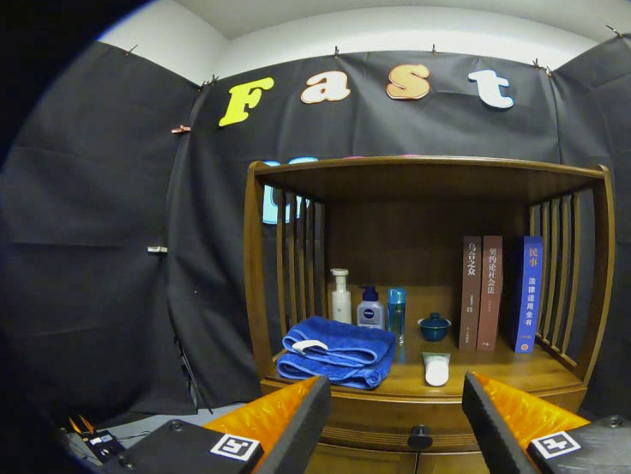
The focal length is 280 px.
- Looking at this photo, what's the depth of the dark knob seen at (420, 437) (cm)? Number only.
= 26.5
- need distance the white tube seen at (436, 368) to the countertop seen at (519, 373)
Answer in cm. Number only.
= 15.6
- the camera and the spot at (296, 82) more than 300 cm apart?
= No
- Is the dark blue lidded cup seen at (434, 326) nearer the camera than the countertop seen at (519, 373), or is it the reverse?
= countertop
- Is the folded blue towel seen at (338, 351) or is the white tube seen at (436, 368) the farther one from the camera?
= folded blue towel
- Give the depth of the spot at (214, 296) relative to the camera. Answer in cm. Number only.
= 124.4
